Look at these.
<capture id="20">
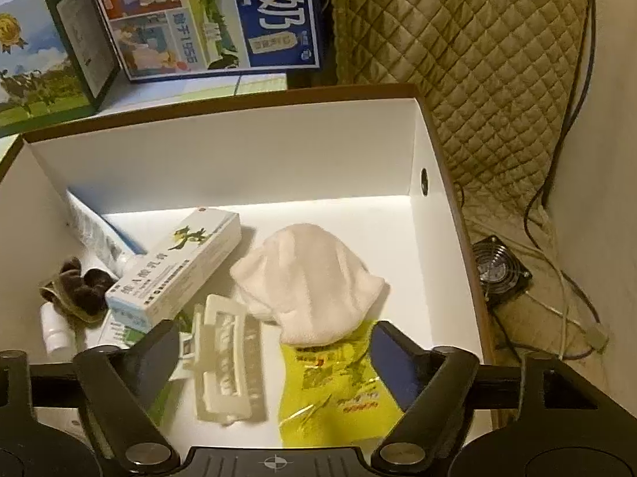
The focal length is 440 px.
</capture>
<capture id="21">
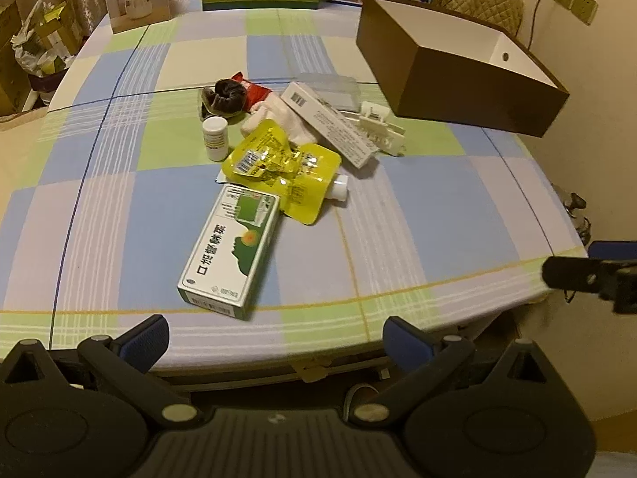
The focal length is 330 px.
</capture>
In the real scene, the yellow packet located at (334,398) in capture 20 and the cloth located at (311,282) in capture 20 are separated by 78 millimetres, point to point.
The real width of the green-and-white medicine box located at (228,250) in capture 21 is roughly 58 millimetres.
